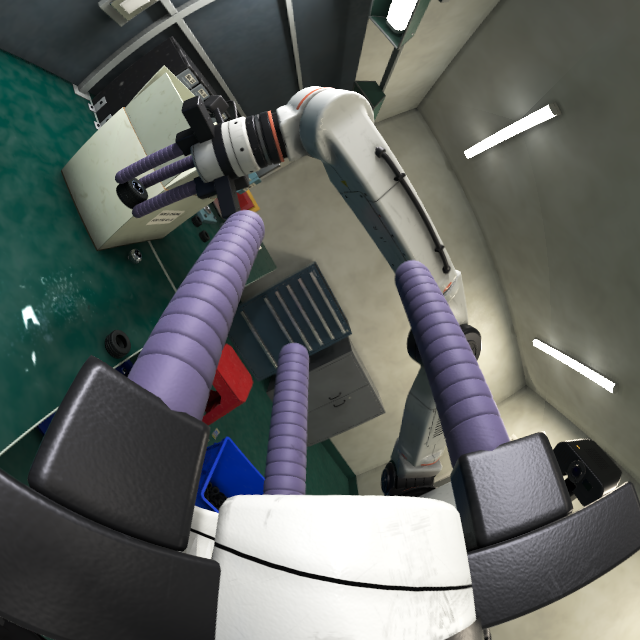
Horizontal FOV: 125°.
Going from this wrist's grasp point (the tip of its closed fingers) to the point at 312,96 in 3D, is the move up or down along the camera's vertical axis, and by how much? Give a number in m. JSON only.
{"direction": "up", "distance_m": 0.215}

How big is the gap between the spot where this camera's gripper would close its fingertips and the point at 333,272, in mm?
2736

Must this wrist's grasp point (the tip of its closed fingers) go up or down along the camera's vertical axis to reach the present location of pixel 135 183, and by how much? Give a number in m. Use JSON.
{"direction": "up", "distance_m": 0.154}

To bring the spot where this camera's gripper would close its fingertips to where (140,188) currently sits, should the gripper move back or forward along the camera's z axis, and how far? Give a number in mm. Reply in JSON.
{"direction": "forward", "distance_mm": 157}

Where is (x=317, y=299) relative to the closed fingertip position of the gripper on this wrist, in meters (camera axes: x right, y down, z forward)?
(-0.020, -0.153, 2.286)

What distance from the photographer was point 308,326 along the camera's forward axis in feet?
8.15

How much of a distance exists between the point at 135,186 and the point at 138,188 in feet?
0.04

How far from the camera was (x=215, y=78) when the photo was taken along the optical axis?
2.621 feet

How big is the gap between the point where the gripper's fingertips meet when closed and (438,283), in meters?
0.29

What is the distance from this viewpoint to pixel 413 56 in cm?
128.0

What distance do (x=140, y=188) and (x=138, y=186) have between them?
0.01 metres

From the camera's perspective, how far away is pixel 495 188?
2050 millimetres

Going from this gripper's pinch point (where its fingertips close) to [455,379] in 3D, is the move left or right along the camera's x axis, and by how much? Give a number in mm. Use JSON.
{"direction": "right", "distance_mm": 39}

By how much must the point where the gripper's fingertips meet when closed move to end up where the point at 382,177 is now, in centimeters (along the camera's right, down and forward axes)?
(6.9, -13.8, 14.9)

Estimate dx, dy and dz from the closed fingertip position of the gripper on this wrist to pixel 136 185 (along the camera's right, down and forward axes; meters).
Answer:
(-0.230, -0.153, 0.153)

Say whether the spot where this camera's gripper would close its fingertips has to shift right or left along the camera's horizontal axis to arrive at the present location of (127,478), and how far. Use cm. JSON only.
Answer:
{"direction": "left", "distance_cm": 2.6}

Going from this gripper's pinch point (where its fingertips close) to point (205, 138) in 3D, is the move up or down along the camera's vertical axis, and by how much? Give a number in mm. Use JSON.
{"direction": "up", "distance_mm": 170}

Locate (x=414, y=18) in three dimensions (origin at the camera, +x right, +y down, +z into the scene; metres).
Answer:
(0.258, -0.823, 0.466)

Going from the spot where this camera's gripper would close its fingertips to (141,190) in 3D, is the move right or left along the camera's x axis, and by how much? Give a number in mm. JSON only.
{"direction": "left", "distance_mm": 224}

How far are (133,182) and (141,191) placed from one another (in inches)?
0.66
